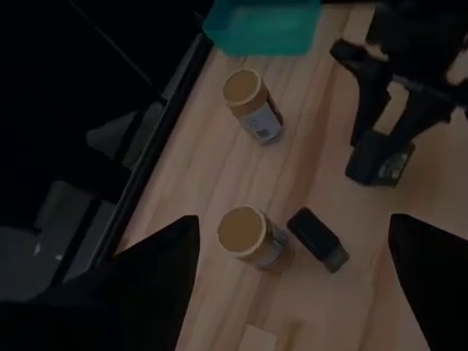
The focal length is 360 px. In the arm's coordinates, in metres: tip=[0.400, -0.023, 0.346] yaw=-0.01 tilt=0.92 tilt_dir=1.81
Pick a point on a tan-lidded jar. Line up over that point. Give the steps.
Tan-lidded jar: pixel (254, 240)
Going straight down, the gripper lands at: (369, 337)
Offset right in the image ~ -0.098 m
Offset up in the image ~ 0.086 m
Image right, in the arm's axes = (cos(yaw), sin(yaw)) = (cos(-0.01), sin(-0.01)) = (1.000, -0.010)
Image up, in the arm's axes = (-sin(yaw), cos(yaw)) = (0.010, 1.000)
Move = offset right * image right + offset up * image up = -0.098 * (1.000, -0.010) + 0.086 * (0.010, 1.000) = (-0.097, 0.087) m
Goal = tip + move = (0.400, -0.023) + (-0.097, 0.087) = (0.303, 0.064) m
Length of the move = sqrt((-0.097)**2 + 0.087**2) = 0.130 m
Lined up before the move (within 0.02 m)? 0.130 >= 0.02, so no
